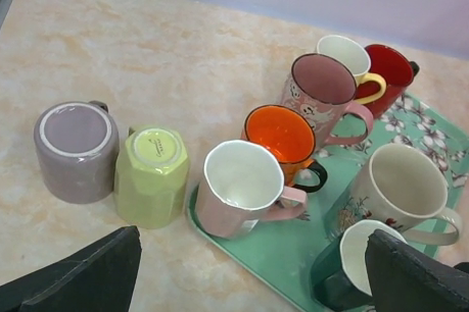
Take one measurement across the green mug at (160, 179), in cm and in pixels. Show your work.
Real span ~ 7.3 cm
Opposite edges: (115, 173), (186, 183)
Span in pixels = sqrt((186 - 115)**2 + (183 - 173)**2) = 72 px
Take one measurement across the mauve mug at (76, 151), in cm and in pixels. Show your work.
Real span ~ 11.4 cm
Opposite edges: (76, 102), (76, 203)
Span in pixels = 203 - 102 = 101 px
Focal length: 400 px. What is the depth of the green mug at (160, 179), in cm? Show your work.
Distance = focal length * real span / span in pixels = 400 * 7.3 / 72 = 40.6 cm
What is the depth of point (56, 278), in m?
0.095
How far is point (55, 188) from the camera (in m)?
0.443
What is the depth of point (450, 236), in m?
0.443
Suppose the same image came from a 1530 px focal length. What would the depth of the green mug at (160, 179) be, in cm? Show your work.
Distance = focal length * real span / span in pixels = 1530 * 7.3 / 72 = 155.1 cm
